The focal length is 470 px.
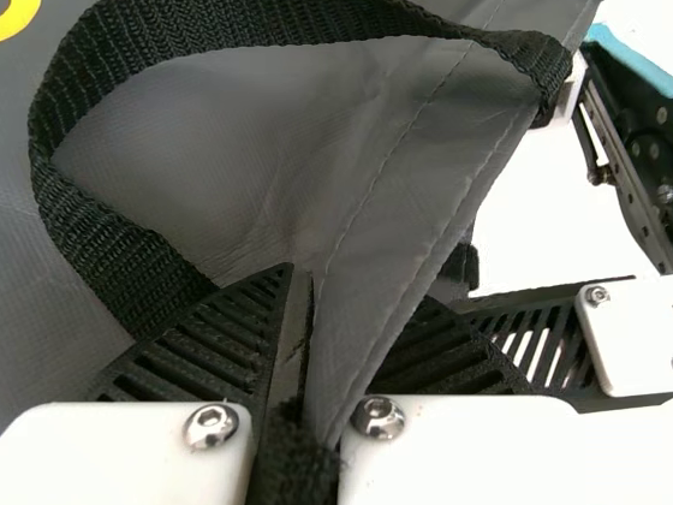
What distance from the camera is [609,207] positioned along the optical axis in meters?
0.454

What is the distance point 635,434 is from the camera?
0.398 m

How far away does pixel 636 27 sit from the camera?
547 mm

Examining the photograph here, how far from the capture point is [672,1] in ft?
1.934

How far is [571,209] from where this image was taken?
435mm
